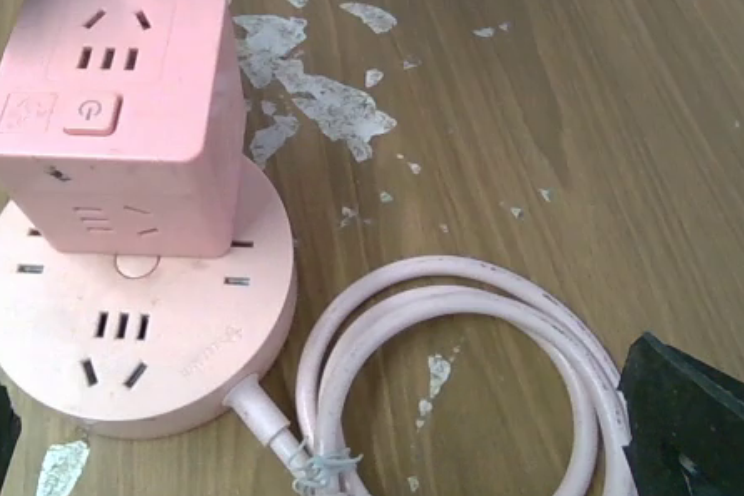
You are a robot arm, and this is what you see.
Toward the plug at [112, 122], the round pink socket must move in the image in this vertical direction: up.
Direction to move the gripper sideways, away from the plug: right.
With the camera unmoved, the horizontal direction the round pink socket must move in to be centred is right.
